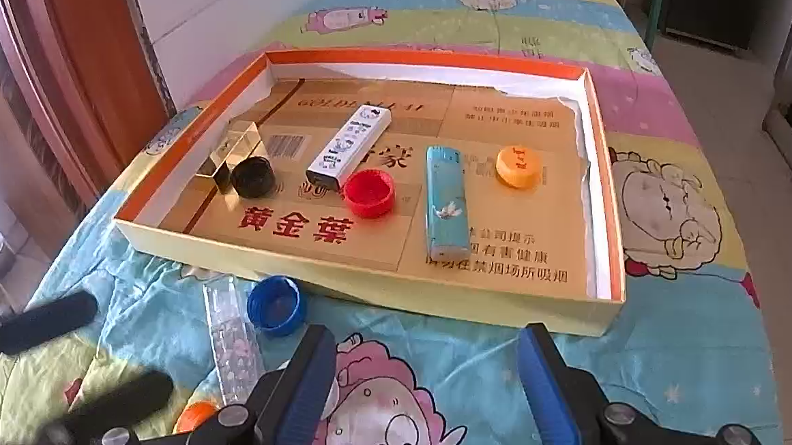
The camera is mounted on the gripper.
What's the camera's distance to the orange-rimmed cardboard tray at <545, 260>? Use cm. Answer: 23 cm.
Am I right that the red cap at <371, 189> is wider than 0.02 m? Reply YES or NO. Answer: YES.
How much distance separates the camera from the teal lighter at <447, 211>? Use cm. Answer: 23 cm.
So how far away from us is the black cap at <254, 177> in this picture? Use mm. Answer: 265 mm.
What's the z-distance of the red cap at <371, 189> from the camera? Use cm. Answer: 26 cm.
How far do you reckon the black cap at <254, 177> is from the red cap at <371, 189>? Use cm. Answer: 8 cm.
